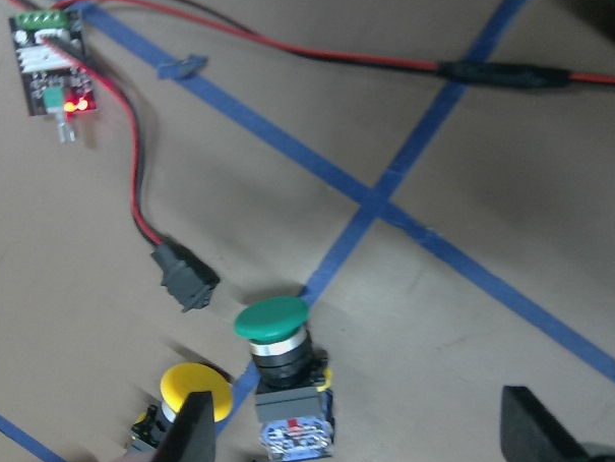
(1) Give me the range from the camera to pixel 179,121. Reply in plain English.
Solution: Around 24.5 cm.
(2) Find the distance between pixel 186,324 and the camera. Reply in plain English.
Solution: It's roughly 26.4 cm from the lens.
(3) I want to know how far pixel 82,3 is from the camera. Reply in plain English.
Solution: The camera is 24.0 cm from pixel 82,3.
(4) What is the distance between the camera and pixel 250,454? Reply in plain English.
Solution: Depth: 27.4 cm.
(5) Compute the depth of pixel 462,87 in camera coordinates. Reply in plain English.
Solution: I'd estimate 22.5 cm.
